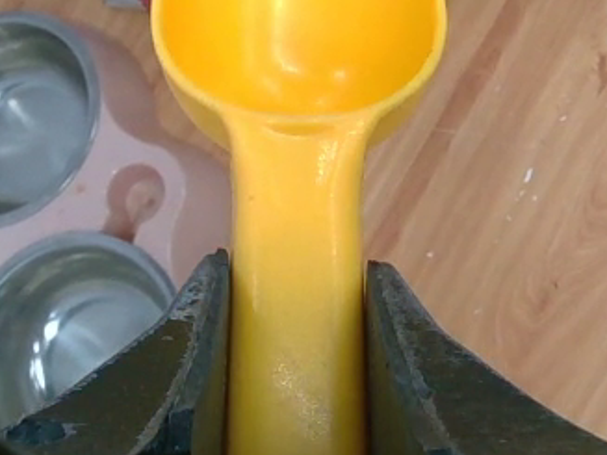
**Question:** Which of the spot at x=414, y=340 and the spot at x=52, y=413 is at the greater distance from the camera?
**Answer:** the spot at x=414, y=340

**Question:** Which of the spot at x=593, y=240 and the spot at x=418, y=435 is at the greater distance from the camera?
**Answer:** the spot at x=593, y=240

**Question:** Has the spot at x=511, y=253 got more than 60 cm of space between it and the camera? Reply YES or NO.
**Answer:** NO

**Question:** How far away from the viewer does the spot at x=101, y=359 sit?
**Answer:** 46.4 cm

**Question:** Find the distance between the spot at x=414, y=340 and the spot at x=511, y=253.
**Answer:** 34.9 cm

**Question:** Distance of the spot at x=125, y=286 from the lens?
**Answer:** 45.3 cm

